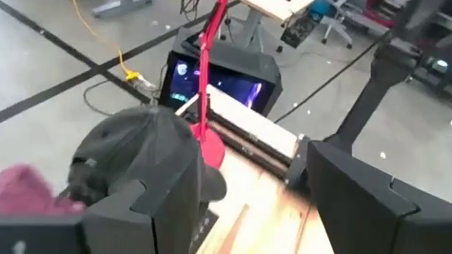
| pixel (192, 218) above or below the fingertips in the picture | Below. |
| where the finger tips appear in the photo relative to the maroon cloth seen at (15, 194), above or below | Above. |
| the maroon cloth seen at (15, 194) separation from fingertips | 219 mm. |
